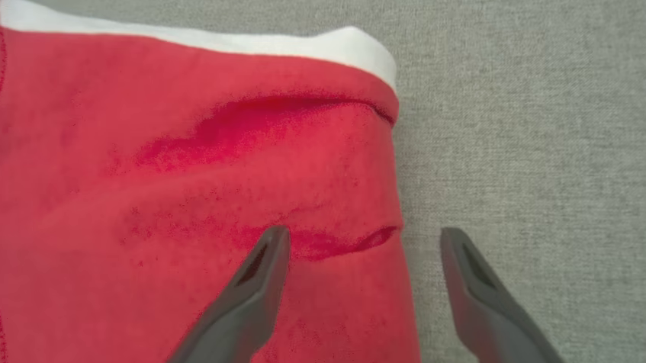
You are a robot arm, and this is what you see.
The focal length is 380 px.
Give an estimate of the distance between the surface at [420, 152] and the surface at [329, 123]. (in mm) I'd say 52 mm.
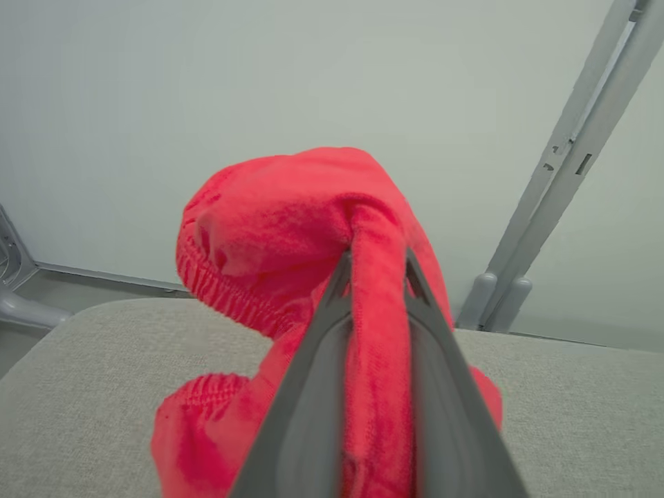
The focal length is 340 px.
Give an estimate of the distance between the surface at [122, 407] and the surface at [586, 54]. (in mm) I'd say 621 mm.
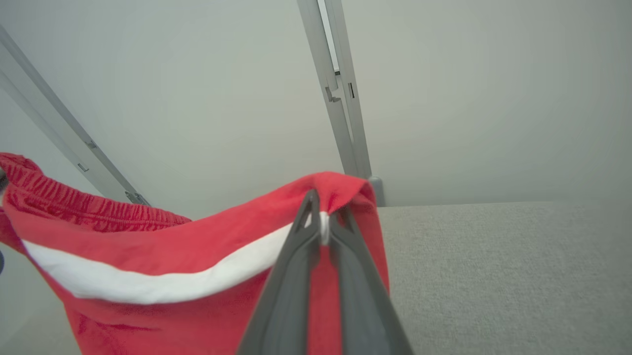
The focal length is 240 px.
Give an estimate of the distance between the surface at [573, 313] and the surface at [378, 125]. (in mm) I'd say 458 mm.
